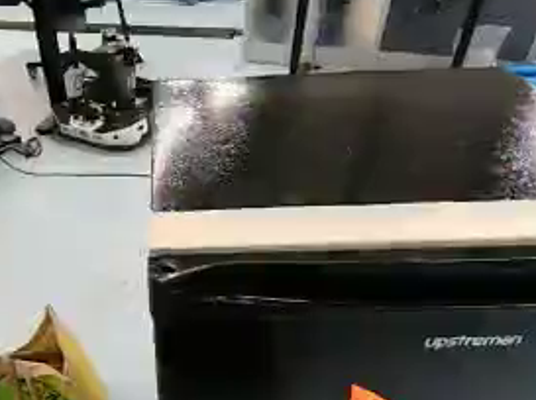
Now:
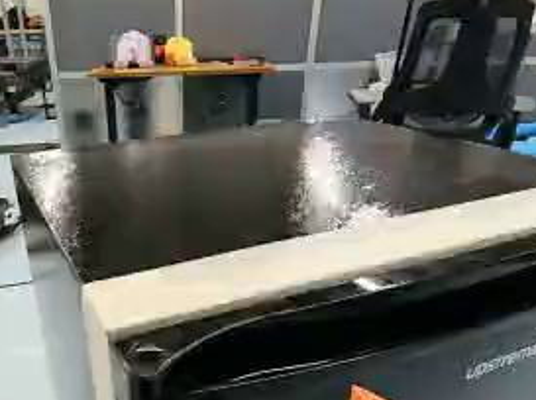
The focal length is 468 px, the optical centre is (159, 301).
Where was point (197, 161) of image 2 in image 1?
[304, 111]
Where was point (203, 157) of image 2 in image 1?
[312, 107]
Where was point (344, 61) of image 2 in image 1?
out of view
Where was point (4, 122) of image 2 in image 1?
out of view
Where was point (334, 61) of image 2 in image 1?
out of view
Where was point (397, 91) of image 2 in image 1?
out of view
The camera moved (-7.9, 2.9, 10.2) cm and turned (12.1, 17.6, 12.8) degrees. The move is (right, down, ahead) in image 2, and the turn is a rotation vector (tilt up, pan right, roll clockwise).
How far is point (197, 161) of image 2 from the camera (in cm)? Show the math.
In image 1: (304, 111)
Lens distortion: small
With the camera's turn undone = (304, 111) rotated by (-12.1, -17.6, -12.8) degrees = (122, 213)
Shift in x = 122 − 197 = -75 px
Pixels from centre = 122 − 159 = -37 px
Depth = (focal length × move right − pixels from centre × move ahead) ÷ shift = (468 × (-7.9) − (-37) × 10.2) ÷ (-75) = (-3697.2 − (-377.4)) ÷ (-75) = -3319.8 ÷ (-75) = 44.3 cm
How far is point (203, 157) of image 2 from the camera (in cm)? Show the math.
In image 1: (312, 107)
Lens distortion: small
With the camera's turn undone = (312, 107) rotated by (-12.1, -17.6, -12.8) degrees = (128, 209)
Shift in x = 128 − 203 = -75 px
Pixels from centre = 128 − 159 = -31 px
Depth = (focal length × move right − pixels from centre × move ahead) ÷ shift = (468 × (-7.9) − (-31) × 10.2) ÷ (-75) = (-3697.2 − (-316.2)) ÷ (-75) = -3381 ÷ (-75) = 45.1 cm
